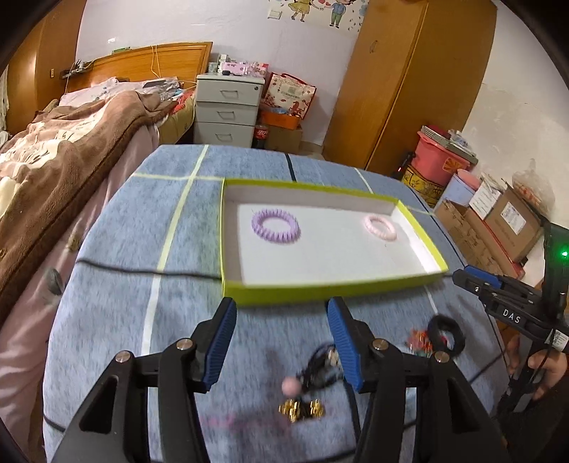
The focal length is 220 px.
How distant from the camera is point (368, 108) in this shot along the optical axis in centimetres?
100.9

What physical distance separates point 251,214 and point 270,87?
4.810ft

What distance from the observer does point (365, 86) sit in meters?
1.011

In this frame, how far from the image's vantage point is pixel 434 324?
18.7cm

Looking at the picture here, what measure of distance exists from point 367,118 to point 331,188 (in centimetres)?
106.2

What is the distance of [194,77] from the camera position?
1132mm

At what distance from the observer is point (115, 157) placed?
1.436 ft

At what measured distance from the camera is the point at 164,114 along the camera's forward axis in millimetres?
789

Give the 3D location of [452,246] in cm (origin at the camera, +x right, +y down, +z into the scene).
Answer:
(33.5, 0.3, 33.3)

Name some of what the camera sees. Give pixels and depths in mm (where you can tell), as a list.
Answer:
- shallow green-edged tray (320,290): 175 mm
- purple coil tie (276,226)

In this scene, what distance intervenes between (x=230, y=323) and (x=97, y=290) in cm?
14.2

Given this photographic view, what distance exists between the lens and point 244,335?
15.9cm

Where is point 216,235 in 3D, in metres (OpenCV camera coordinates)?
(-0.068, -0.011, 0.225)

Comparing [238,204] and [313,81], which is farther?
[313,81]

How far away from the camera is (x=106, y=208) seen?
0.208 m

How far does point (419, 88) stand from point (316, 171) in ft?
3.133

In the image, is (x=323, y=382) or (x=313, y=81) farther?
(x=313, y=81)

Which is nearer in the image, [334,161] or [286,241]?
[286,241]
